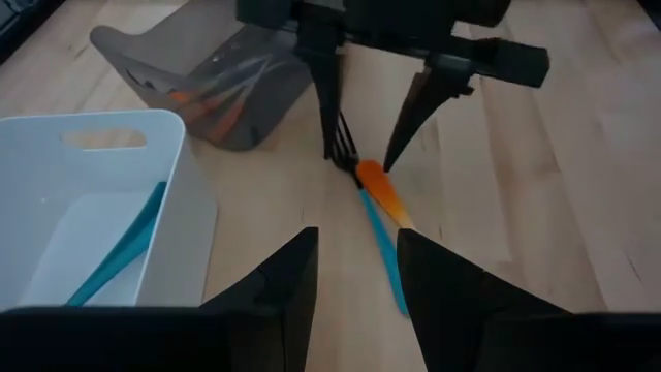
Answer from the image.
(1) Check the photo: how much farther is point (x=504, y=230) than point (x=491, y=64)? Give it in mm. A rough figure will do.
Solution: 53 millimeters.
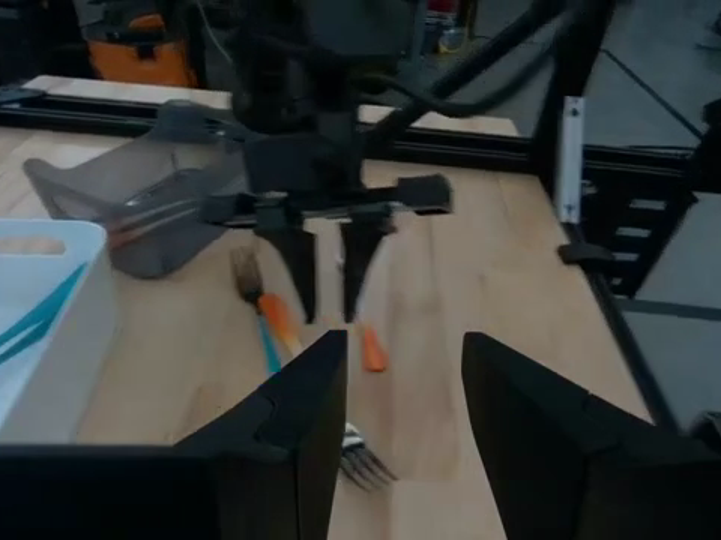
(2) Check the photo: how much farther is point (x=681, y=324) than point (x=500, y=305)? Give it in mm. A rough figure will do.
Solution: 1169 millimeters.
